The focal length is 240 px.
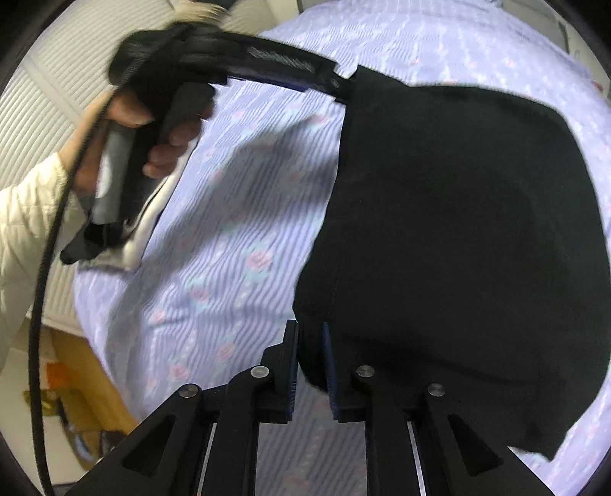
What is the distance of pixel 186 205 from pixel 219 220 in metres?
0.073

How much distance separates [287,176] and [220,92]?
0.384 m

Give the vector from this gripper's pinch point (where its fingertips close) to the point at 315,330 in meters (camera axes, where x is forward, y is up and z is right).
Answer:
(-0.004, -0.001, 0.003)

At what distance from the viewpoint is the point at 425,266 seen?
11.5cm

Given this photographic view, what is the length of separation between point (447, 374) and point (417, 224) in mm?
84

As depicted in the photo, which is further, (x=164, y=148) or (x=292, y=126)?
(x=292, y=126)

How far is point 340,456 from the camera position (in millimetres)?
116

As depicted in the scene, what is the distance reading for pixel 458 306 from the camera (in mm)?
102

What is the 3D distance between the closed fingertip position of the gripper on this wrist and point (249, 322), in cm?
7.4

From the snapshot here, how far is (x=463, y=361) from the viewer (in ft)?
0.307

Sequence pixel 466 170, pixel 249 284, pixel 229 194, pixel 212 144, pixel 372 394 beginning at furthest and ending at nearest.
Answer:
pixel 212 144 > pixel 229 194 > pixel 249 284 > pixel 466 170 > pixel 372 394

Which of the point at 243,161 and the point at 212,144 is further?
the point at 212,144

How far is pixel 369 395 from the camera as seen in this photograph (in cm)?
6.4

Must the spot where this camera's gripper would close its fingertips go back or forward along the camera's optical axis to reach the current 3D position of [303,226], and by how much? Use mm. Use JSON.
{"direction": "forward", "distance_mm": 66}

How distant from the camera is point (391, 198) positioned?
0.436ft

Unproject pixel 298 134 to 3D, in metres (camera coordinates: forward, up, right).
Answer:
(0.241, 0.146, -0.011)

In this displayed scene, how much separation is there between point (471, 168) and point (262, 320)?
0.190 meters

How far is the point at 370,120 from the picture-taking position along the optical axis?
0.152 metres

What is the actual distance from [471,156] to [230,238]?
0.217 metres

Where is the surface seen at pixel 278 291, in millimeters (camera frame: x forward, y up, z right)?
(184, -23, -23)

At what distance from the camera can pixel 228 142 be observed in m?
0.286

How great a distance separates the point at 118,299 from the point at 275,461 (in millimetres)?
293

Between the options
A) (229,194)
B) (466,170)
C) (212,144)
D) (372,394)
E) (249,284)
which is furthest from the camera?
(212,144)

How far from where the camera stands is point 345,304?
12.4 centimetres

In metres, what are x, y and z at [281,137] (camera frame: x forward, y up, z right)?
(0.248, 0.147, -0.031)

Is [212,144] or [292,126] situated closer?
[292,126]

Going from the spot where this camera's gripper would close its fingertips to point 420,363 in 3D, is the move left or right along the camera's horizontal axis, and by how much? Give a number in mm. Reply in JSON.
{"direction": "right", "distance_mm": 56}
